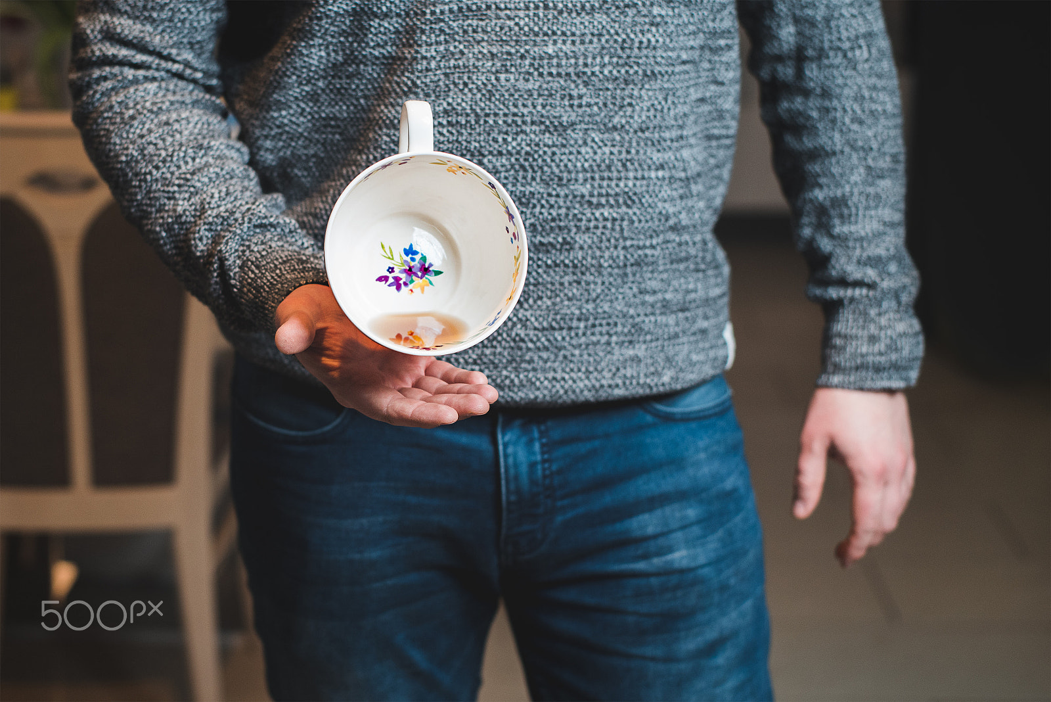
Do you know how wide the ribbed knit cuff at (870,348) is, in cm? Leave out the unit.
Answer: 9.2
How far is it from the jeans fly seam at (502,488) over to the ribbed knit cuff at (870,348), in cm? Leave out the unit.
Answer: 36.8
